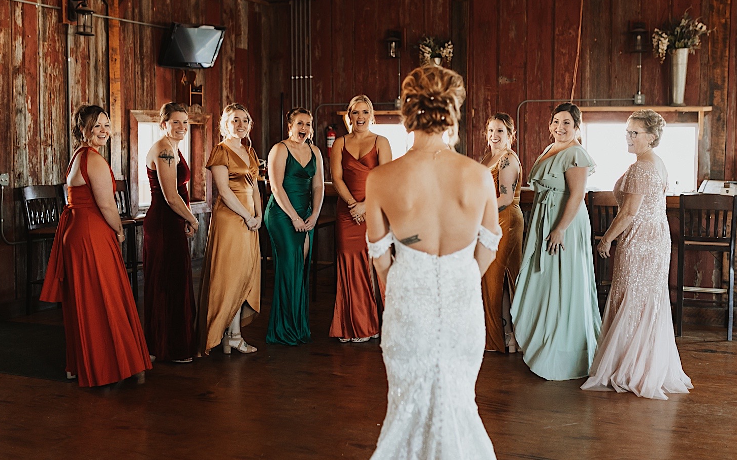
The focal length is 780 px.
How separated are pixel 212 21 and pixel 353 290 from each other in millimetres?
4504

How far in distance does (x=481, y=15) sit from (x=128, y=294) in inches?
233

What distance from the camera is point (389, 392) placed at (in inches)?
111

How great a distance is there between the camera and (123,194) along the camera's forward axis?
737cm

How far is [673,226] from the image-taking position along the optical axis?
615 cm

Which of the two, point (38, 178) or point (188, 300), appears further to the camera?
point (38, 178)

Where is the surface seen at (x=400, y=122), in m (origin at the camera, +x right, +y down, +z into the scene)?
(0.39, -1.29, 9.39)

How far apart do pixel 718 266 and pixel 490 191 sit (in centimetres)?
413

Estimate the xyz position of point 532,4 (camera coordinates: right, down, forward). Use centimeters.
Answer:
(184, -254, 879)

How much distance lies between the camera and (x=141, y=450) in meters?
3.53

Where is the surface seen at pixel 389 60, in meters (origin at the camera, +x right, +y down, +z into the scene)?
(0.25, -2.03, 9.32)

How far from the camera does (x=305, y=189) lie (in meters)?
5.51

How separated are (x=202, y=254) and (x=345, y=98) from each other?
2.57 m

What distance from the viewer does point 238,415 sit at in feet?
13.2

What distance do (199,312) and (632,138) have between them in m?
2.91

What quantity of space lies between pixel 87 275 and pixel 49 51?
10.0ft

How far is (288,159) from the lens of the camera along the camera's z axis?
5.41m

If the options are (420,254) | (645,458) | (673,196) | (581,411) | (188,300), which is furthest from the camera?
(673,196)

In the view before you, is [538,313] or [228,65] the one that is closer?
[538,313]

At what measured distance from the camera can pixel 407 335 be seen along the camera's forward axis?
2.76 m

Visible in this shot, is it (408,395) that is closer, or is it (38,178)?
(408,395)

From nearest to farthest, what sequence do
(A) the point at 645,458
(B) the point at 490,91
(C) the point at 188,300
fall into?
(A) the point at 645,458 < (C) the point at 188,300 < (B) the point at 490,91

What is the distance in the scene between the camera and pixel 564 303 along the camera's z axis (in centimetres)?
468
